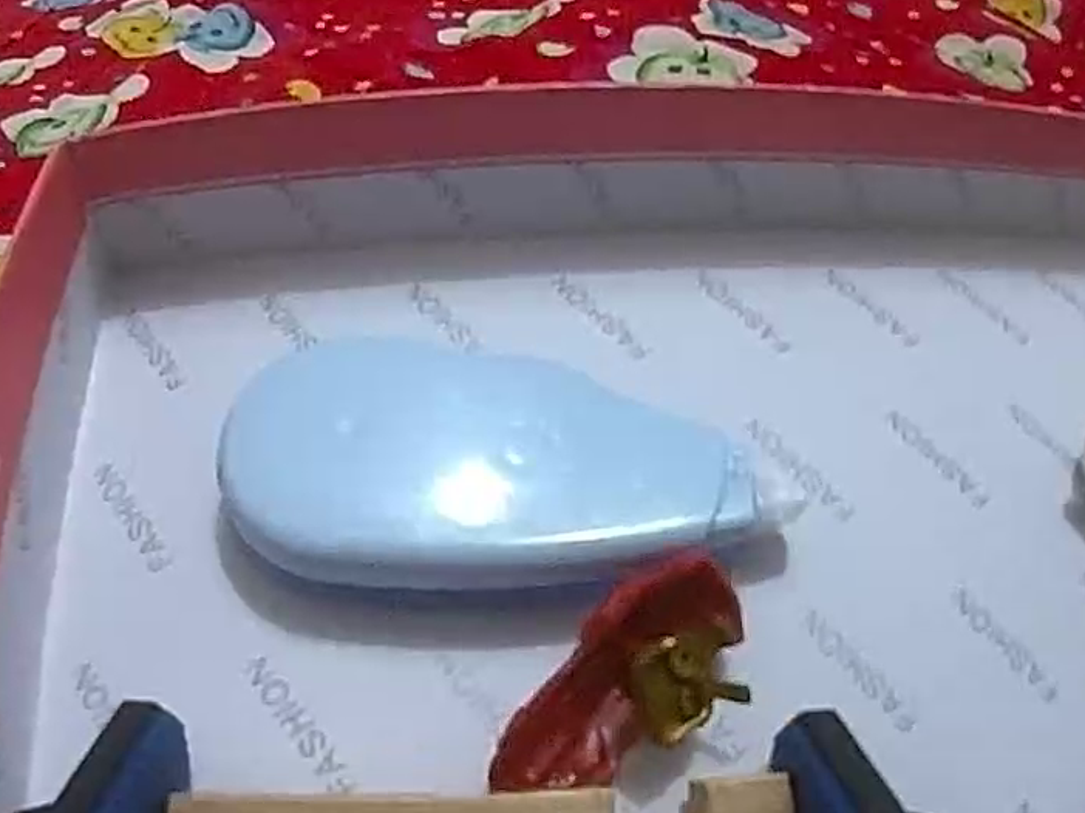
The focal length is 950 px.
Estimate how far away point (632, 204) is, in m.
0.169
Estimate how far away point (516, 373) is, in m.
0.140
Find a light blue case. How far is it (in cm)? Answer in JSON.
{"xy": [370, 458], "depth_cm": 13.1}
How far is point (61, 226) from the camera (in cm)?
14.8
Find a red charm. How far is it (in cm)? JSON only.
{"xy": [636, 674], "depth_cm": 11.5}
